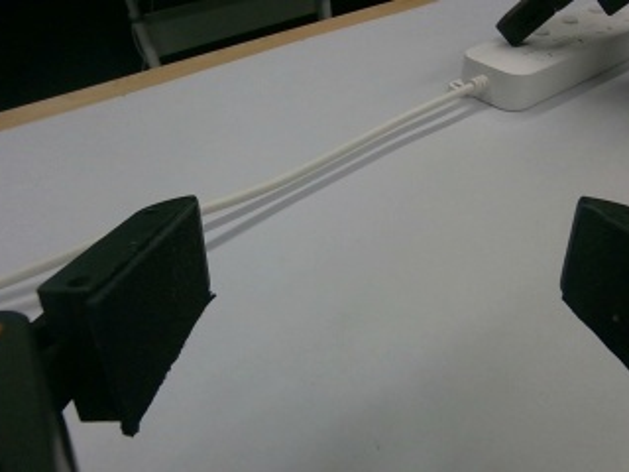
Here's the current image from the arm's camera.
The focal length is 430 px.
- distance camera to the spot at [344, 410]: 0.180 m
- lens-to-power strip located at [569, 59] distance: 0.330 m
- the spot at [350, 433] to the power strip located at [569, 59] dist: 0.336 m
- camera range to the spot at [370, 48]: 0.467 m
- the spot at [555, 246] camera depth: 0.228 m
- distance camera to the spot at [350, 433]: 0.172 m
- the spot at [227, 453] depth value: 0.175 m
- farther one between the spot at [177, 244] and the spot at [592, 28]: The spot at [592, 28]
